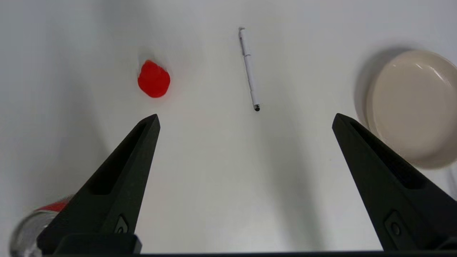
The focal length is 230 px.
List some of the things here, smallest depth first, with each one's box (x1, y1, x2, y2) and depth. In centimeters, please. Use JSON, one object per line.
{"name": "red object", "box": [137, 60, 170, 98], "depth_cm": 32.4}
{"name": "white pen", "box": [239, 27, 260, 111], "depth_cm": 38.0}
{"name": "beige bowl", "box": [366, 51, 457, 168], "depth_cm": 41.7}

